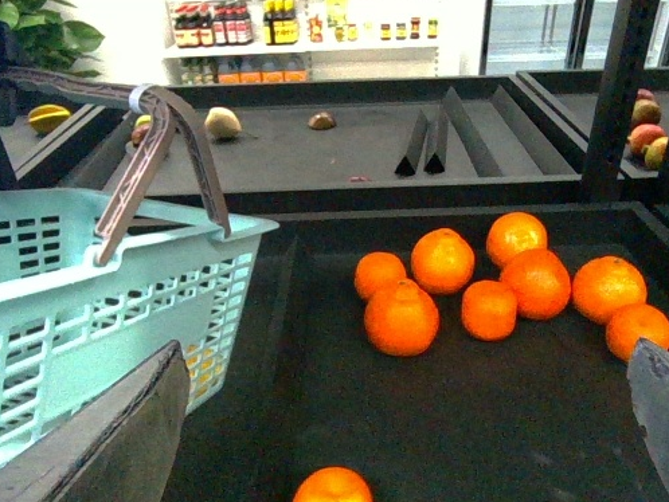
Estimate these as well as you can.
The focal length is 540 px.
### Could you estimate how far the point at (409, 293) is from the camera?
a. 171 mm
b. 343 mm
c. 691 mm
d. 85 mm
c

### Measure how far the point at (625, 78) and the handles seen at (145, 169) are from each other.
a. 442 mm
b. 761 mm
b

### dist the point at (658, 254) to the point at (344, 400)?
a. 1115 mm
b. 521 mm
b

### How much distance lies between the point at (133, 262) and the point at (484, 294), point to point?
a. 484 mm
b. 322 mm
a

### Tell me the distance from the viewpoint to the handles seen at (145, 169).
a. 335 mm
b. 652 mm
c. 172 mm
a

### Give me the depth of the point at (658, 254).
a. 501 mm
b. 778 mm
b

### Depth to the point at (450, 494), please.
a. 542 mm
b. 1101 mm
a

